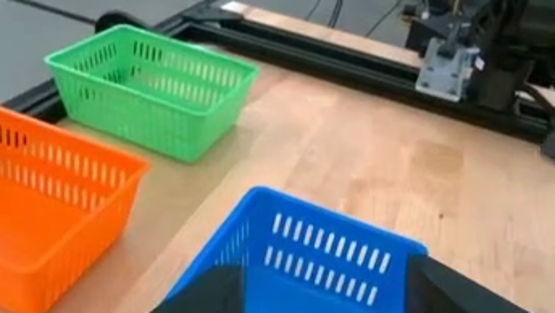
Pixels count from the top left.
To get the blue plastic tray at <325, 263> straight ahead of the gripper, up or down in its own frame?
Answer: down
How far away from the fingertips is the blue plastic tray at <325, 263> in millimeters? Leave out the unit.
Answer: 221
